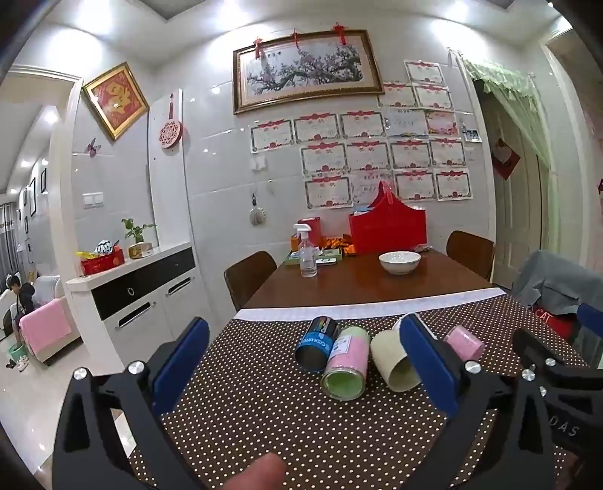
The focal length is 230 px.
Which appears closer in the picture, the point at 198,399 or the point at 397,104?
the point at 198,399

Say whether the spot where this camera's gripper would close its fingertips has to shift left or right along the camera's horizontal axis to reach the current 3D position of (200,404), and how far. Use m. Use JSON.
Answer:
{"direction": "left", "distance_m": 0.178}

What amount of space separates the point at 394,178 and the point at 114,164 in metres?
1.834

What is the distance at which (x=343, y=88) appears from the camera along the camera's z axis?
116.0cm

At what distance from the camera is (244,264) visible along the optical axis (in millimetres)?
1035

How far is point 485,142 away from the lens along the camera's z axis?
1086 millimetres

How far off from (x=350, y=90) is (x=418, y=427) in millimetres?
1551

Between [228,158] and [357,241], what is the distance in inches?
38.07

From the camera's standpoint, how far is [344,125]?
1.231m

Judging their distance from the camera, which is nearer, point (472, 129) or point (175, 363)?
point (175, 363)

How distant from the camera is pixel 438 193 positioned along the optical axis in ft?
4.059

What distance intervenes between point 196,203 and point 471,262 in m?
1.702

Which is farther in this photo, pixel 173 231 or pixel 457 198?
pixel 173 231

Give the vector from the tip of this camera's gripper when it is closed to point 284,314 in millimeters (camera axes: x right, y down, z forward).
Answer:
(-53, 142, 510)

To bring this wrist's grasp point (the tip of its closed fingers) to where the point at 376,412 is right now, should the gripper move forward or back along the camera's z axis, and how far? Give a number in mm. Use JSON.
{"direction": "forward", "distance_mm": 141}

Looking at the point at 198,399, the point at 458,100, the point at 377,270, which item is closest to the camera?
the point at 198,399

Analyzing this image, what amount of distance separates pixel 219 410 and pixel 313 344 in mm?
204

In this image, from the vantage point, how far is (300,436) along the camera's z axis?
0.818 ft

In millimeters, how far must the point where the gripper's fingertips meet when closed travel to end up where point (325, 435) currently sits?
250

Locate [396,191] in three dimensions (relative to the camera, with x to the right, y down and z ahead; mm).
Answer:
(560, -361, 1279)

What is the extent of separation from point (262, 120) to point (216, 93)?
452 millimetres

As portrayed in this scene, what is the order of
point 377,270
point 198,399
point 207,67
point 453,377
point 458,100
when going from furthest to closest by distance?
point 207,67 → point 458,100 → point 377,270 → point 198,399 → point 453,377

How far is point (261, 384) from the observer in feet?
1.199

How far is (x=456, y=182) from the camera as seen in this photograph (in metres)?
1.198

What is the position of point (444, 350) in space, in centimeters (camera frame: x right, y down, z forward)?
(5.7, 4.0, 7.5)

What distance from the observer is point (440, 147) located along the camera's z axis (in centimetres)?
116.5

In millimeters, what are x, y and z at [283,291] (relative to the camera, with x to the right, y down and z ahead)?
(-71, 142, 817)
